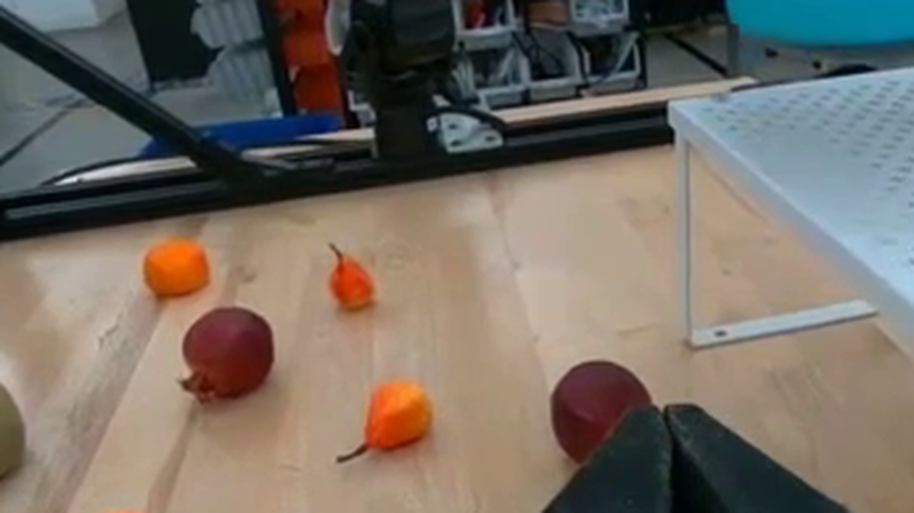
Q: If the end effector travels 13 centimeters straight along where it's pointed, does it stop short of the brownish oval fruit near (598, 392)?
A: Yes.
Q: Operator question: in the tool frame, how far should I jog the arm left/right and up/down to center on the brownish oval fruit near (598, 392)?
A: 0.1 centimeters left, then 12.1 centimeters down.
